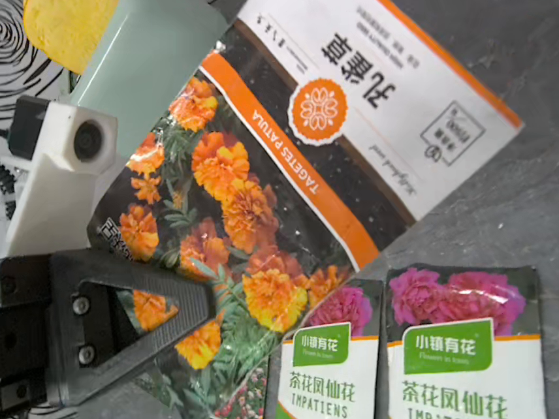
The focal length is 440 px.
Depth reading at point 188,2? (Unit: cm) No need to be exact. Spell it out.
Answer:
Fifty-four centimetres.
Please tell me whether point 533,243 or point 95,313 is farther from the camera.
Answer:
Point 533,243.
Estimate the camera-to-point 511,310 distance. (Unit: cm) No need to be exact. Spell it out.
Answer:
Twenty-eight centimetres.
